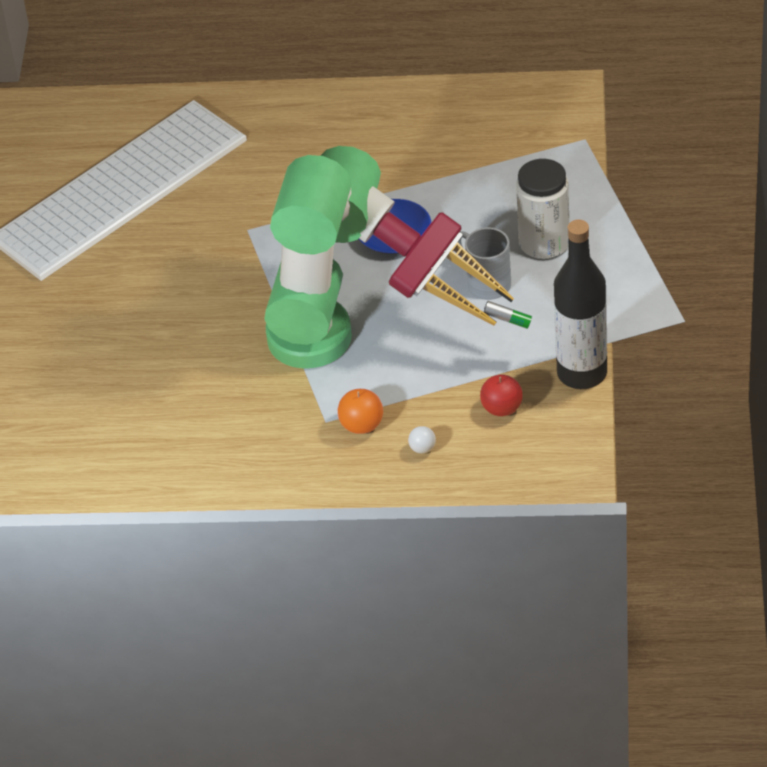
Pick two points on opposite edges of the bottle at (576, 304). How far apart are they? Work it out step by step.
True span: about 7.4 cm
Edge pixels: (554, 304), (606, 304)
Span in pixels = 606 - 554 = 52 px
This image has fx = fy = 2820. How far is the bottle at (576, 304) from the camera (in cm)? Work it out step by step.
Distance from the camera = focal length * true span / span in pixels = 2820 * 7.4 / 52 = 401.3 cm
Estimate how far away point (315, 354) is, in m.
4.223
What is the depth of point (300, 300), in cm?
414.8
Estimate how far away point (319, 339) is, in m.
4.204
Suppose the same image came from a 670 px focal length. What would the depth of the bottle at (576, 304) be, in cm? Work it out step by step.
Distance from the camera = focal length * true span / span in pixels = 670 * 7.4 / 52 = 95.3 cm
